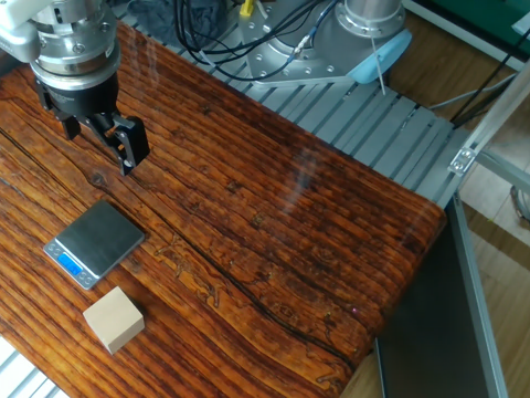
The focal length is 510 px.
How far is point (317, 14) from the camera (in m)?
0.899
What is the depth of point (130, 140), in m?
0.548
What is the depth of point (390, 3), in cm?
77.5
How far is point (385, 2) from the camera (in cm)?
77.2
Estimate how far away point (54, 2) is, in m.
0.419
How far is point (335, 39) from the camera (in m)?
0.883
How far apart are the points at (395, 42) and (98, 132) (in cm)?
54.7
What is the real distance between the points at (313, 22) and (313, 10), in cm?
2.0
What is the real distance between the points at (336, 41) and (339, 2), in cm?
6.3
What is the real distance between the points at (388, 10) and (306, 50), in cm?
22.3
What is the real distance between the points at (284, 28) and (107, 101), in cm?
55.7
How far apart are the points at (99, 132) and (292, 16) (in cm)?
53.3
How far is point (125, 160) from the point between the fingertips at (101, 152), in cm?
6.1
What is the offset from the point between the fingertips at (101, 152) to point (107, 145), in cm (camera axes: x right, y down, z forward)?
2.1, -0.1, -7.2
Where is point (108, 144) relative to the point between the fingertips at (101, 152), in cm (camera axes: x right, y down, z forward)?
2.2, -0.2, -7.5
